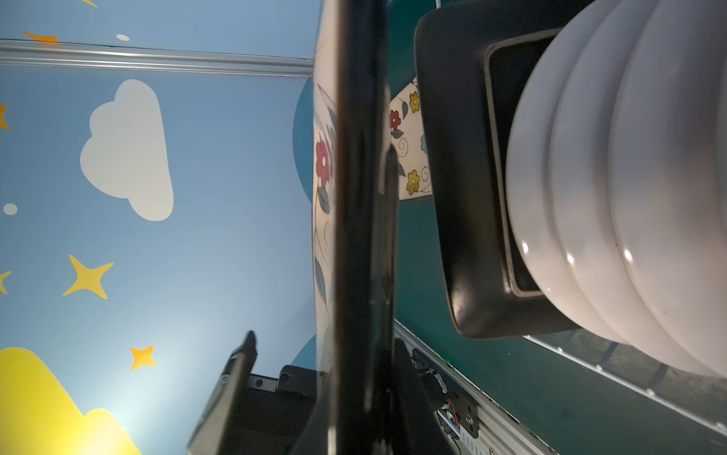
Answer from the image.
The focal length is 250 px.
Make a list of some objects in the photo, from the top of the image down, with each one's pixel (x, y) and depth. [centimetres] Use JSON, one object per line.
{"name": "black square plate", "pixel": [475, 60], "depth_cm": 14.6}
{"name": "white plate", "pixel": [579, 149], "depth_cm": 11.3}
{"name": "white plate", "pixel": [529, 204], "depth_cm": 13.4}

